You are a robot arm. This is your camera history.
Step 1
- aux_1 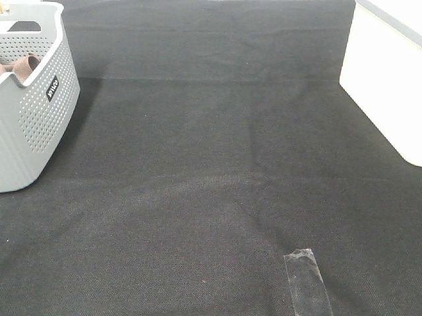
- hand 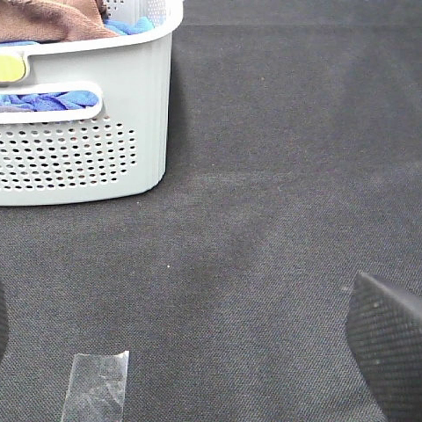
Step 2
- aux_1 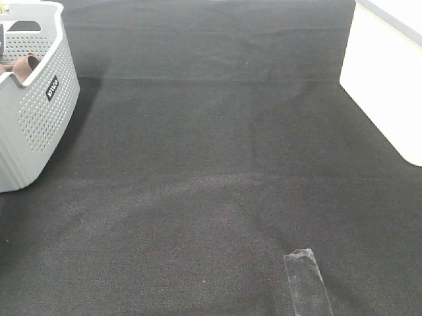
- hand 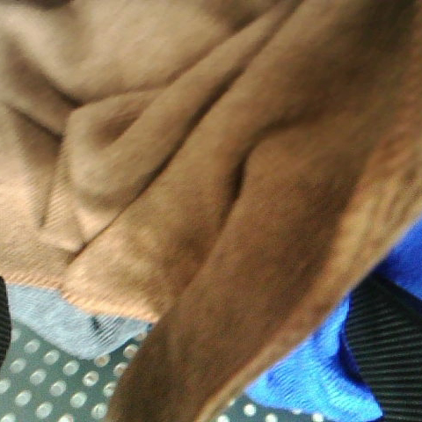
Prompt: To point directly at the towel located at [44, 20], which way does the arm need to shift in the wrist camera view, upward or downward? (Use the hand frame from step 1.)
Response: The answer is up.

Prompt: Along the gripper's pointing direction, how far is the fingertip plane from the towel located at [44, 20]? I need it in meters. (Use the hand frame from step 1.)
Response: Roughly 0.387 m ahead of the tips.

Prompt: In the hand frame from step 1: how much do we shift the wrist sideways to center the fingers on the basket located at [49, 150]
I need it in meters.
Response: 0.108 m to the left, roughly.

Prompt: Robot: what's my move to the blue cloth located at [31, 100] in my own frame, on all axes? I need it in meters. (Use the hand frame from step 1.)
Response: 0.138 m to the left, 0.005 m up and 0.326 m forward, relative to the hand.

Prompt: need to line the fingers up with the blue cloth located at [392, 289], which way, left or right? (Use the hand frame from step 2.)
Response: It's right for the blue cloth located at [392, 289].

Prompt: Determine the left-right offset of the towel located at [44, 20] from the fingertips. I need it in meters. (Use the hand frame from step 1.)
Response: I'd say 0.134 m to the left.

